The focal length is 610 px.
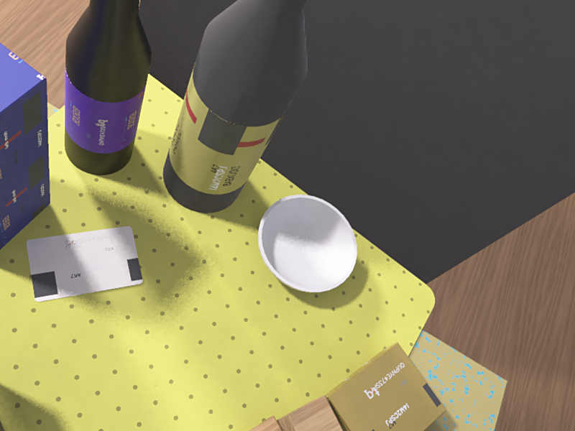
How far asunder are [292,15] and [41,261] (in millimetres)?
289

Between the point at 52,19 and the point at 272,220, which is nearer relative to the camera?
the point at 272,220

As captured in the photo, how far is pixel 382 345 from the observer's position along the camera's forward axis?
0.57m

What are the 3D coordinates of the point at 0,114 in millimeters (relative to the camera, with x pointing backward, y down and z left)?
(-354, -58, 166)

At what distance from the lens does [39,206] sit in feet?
1.66

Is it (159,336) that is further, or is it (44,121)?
(159,336)

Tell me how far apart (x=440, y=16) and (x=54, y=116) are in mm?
386

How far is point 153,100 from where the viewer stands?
0.60 m

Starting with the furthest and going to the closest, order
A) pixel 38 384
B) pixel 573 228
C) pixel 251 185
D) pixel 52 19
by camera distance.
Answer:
1. pixel 573 228
2. pixel 52 19
3. pixel 251 185
4. pixel 38 384

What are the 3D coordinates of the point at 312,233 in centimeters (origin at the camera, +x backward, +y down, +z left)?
(-59.1, 1.8, -2.4)

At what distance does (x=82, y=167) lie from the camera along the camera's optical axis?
1.773 ft

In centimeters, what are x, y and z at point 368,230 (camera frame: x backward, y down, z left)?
(-95.8, 2.4, -12.7)

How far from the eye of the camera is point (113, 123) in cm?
47.8

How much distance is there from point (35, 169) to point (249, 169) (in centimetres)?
16.6

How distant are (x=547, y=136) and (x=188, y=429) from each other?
1.578ft

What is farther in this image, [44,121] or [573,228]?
[573,228]

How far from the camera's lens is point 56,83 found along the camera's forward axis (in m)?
1.41

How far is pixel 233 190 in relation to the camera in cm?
54.1

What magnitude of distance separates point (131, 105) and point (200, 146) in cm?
6.0

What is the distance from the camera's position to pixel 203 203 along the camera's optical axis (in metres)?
0.55

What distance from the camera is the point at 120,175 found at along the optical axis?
557 millimetres

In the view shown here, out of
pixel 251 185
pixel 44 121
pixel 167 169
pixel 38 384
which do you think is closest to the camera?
pixel 44 121

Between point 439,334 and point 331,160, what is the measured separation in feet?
2.48
